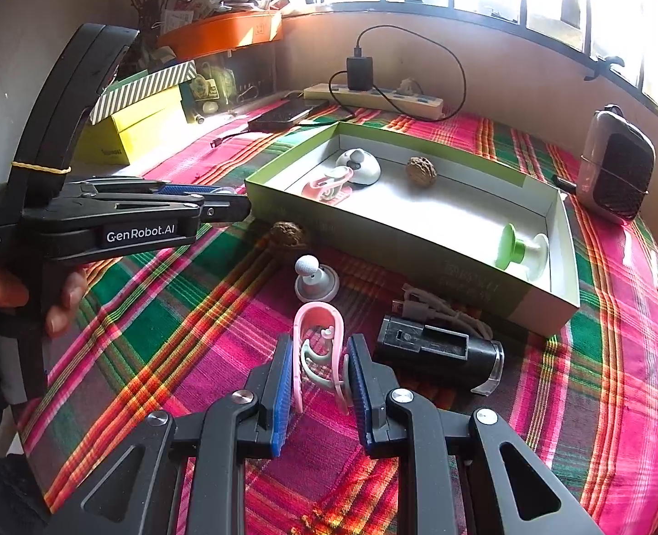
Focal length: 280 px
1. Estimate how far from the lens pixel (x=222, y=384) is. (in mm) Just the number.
132
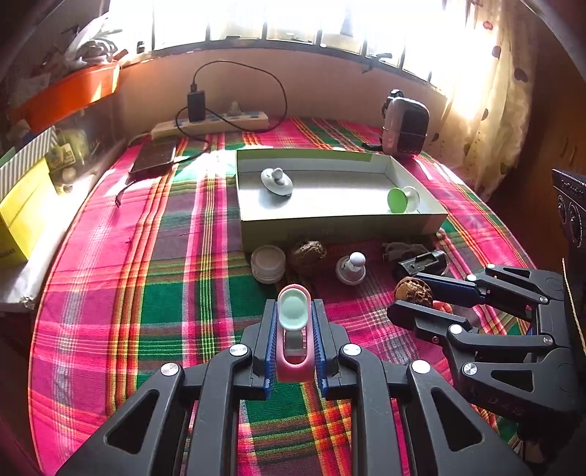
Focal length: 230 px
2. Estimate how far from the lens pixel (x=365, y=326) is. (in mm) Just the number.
160
